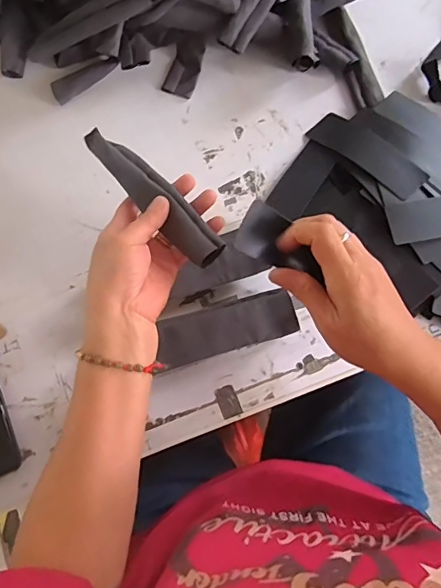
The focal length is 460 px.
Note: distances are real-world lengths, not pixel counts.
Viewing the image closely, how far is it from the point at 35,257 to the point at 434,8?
2.128ft

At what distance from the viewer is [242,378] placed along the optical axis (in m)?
0.524

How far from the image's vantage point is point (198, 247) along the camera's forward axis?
395 mm

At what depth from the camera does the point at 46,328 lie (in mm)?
510

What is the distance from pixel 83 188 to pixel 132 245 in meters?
0.219

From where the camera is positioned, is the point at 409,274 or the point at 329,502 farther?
the point at 409,274

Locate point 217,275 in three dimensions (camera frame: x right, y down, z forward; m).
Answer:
(-0.005, -0.021, 0.513)

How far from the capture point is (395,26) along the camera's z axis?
63.3 cm

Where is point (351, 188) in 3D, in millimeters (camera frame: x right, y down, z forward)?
(153, -126, 563)

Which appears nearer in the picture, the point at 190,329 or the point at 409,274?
the point at 190,329

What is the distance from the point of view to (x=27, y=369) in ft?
1.637

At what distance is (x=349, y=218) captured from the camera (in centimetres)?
56.1

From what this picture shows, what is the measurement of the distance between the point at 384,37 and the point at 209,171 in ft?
1.004

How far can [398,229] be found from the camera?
0.540 metres

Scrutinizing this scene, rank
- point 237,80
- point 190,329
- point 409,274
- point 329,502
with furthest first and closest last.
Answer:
1. point 237,80
2. point 409,274
3. point 190,329
4. point 329,502

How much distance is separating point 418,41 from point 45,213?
0.548m

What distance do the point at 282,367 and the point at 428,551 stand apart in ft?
0.777

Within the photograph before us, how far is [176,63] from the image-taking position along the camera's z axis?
59.8 cm

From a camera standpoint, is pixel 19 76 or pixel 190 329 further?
pixel 19 76

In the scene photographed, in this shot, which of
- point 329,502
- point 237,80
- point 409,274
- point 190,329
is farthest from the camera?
point 237,80

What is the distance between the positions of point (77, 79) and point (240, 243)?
14.33 inches

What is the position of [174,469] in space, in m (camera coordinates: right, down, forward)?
(-0.056, 0.201, 0.550)

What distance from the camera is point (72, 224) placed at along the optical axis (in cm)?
54.3
